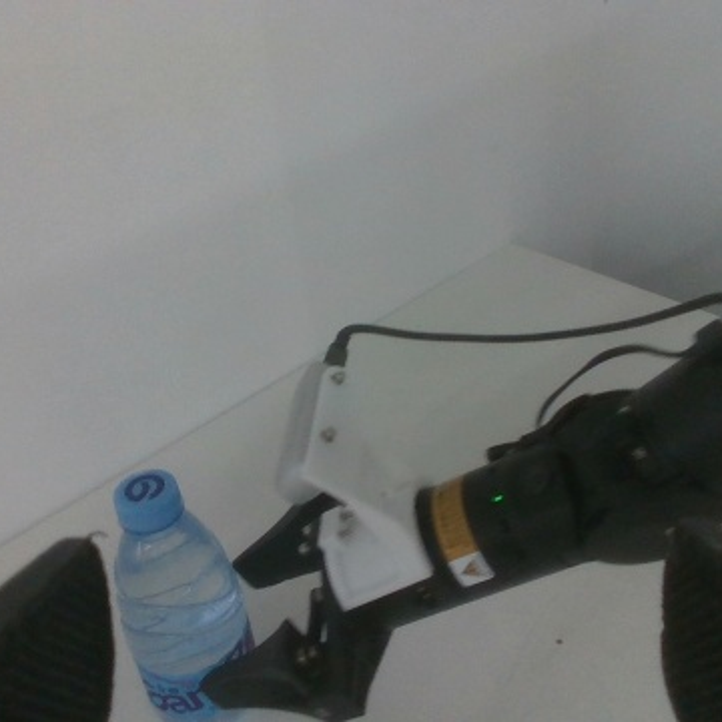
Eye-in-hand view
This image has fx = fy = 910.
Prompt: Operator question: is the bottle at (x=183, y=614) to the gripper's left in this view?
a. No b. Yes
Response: b

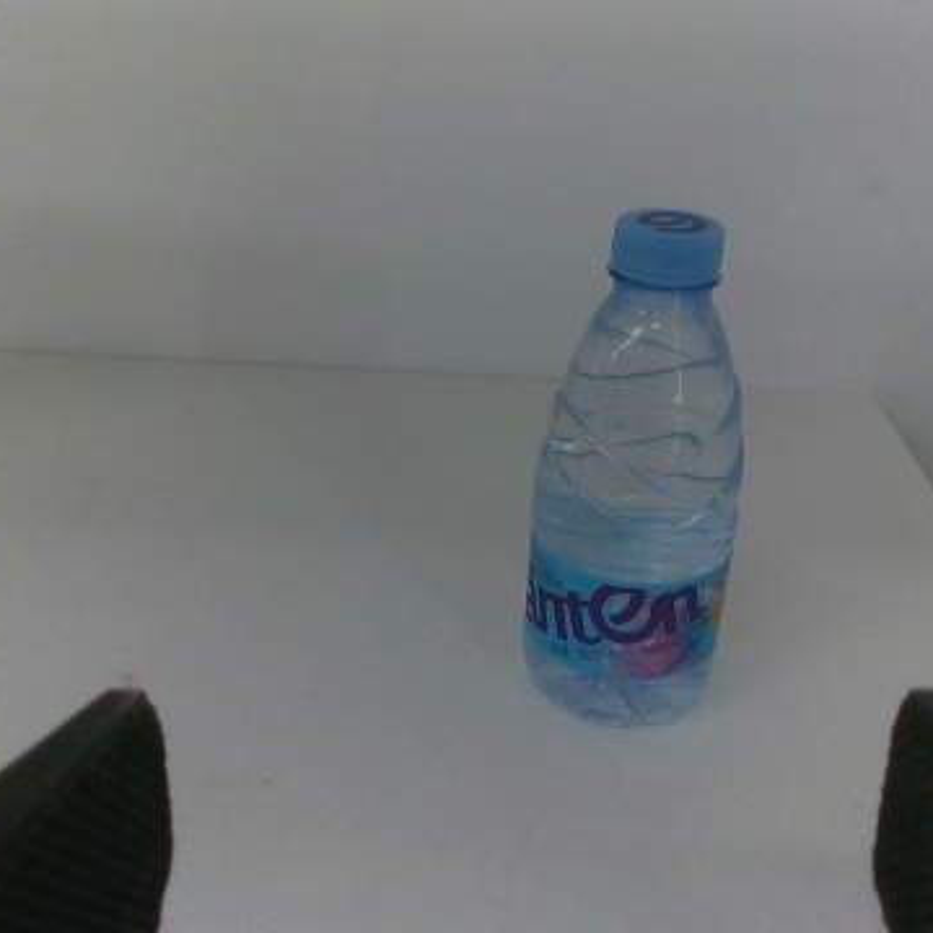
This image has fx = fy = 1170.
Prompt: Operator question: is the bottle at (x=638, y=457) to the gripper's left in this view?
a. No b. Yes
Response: a

